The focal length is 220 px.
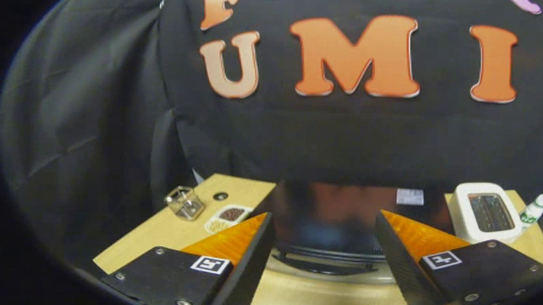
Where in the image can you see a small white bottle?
(534,210)

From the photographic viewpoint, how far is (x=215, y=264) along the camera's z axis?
8.7cm

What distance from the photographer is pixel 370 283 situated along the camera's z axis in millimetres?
373

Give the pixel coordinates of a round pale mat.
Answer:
(316, 294)

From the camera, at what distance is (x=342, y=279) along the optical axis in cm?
40.3

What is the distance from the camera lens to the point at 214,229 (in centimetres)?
73.0

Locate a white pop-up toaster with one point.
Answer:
(487,213)

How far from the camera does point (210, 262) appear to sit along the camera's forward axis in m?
0.089

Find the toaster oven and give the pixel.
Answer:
(333, 218)

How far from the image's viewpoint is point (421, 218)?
0.377 metres

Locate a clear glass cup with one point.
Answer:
(185,202)

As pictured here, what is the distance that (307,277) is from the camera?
0.434 meters
